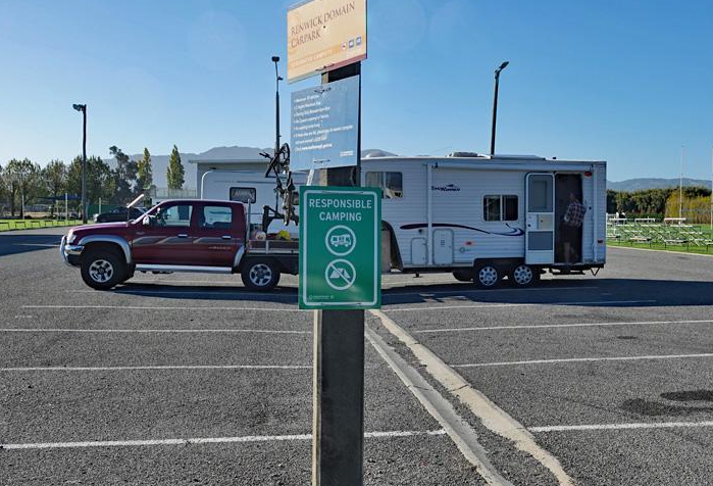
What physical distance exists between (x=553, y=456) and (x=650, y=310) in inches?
322

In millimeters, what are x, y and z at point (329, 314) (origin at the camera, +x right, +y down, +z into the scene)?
(-128, 348, 3258)

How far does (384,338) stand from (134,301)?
5.66 metres

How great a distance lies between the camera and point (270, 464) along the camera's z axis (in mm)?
4412

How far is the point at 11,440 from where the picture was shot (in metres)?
4.83

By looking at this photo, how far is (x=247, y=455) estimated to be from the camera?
456 centimetres

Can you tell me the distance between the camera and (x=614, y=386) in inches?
255

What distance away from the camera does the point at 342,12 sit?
3.40 metres

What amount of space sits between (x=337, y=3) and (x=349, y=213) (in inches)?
43.1

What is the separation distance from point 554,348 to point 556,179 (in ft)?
26.7

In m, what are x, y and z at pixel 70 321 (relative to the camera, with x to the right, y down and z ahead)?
(-4.28, 1.17, 10.12)

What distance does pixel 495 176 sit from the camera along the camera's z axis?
15.2 meters

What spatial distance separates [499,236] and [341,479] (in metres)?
12.5

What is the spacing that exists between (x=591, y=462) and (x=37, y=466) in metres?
3.61

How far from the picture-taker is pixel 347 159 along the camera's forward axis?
335 cm

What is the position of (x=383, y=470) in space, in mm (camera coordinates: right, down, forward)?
(170, 1449, 4300)

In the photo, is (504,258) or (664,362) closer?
(664,362)

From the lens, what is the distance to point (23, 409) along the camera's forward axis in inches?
220

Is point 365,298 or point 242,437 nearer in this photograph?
point 365,298

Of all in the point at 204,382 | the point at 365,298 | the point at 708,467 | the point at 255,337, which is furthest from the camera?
the point at 255,337

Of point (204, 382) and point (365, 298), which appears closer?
point (365, 298)

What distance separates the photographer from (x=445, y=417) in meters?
5.48

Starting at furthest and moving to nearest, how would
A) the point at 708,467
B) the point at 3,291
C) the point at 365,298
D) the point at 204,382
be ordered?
1. the point at 3,291
2. the point at 204,382
3. the point at 708,467
4. the point at 365,298
